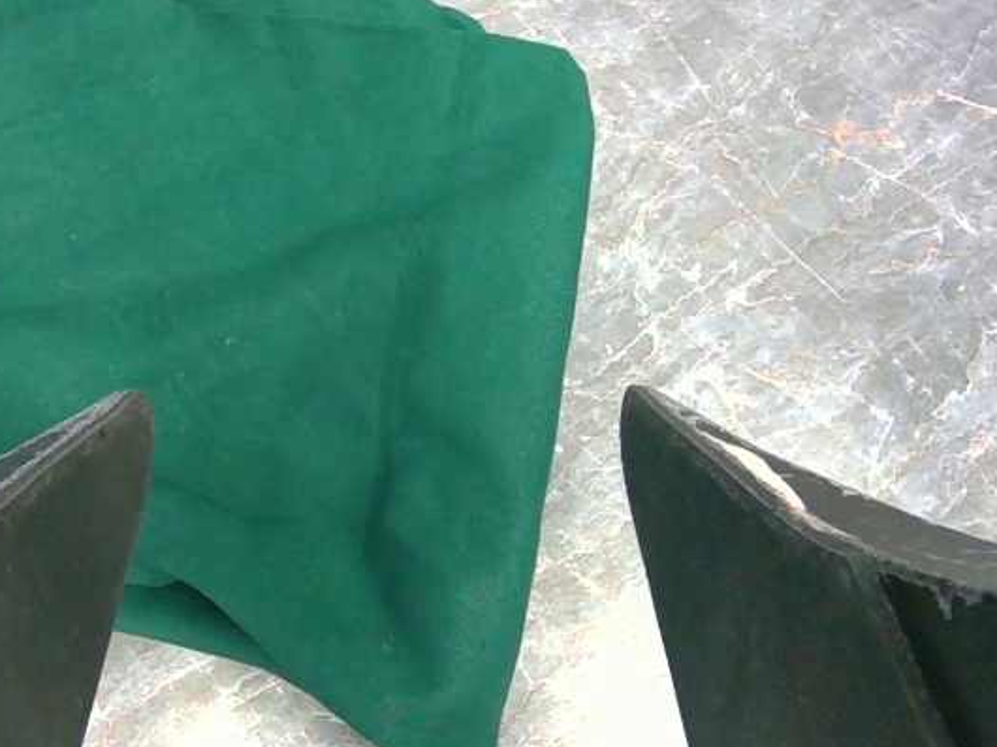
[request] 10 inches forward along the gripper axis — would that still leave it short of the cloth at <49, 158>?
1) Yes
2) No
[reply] 2
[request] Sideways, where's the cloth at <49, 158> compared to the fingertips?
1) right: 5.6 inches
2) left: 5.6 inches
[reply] 2
